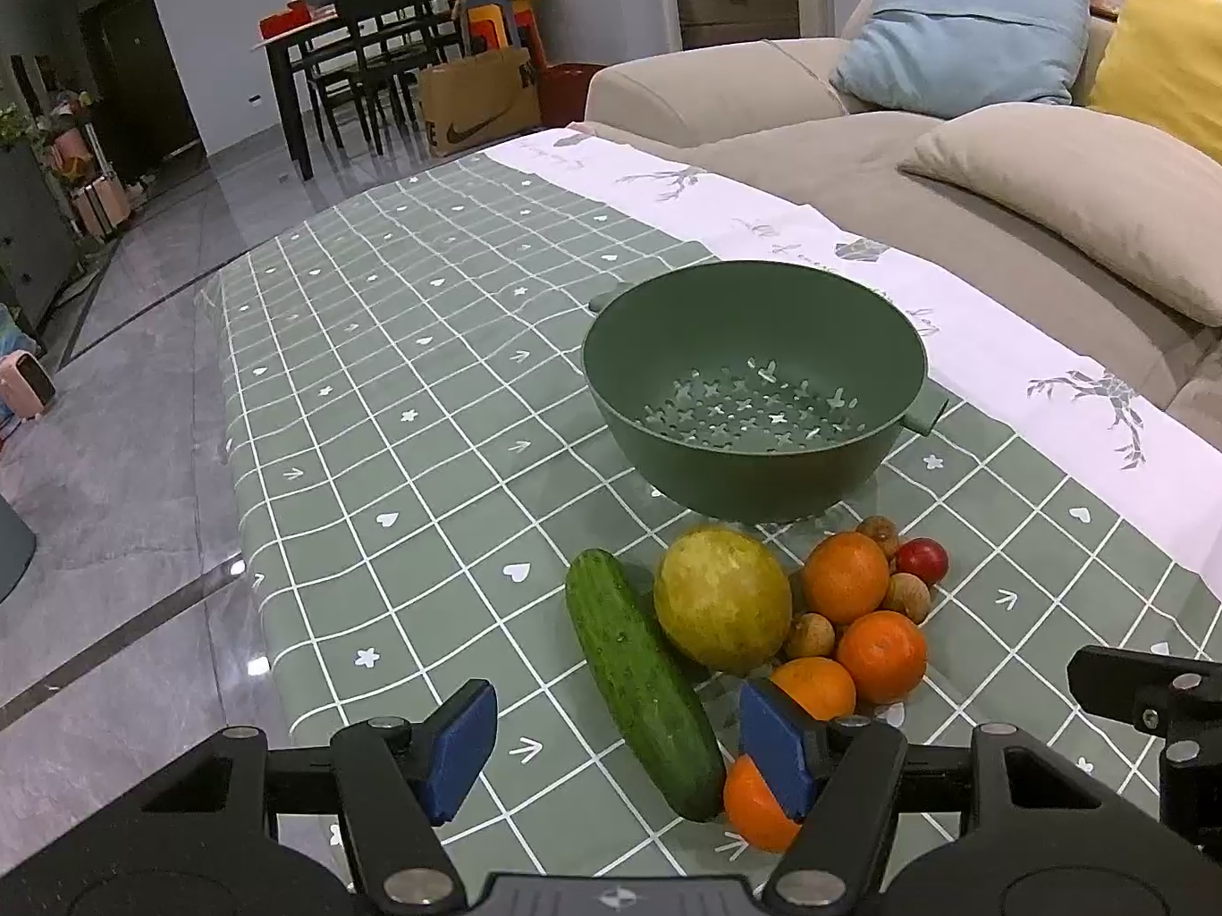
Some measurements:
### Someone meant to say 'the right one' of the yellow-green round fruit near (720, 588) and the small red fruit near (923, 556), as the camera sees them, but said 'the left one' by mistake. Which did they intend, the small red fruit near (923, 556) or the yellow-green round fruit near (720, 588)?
the small red fruit

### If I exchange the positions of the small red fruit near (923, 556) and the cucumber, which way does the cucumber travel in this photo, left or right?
right

